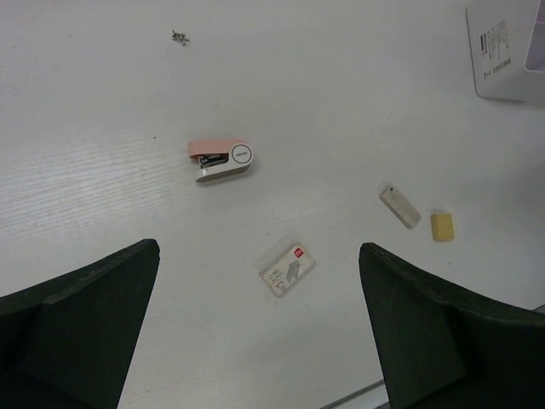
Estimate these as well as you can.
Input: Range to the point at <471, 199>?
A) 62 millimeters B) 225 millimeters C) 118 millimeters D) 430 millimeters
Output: D
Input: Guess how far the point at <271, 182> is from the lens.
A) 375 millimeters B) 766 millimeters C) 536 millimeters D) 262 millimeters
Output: A
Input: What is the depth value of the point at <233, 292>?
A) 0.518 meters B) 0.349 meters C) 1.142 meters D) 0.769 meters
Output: B
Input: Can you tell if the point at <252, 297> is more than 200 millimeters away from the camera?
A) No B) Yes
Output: B
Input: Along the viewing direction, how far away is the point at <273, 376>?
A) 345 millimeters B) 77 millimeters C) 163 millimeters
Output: A
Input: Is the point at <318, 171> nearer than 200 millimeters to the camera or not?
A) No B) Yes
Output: A
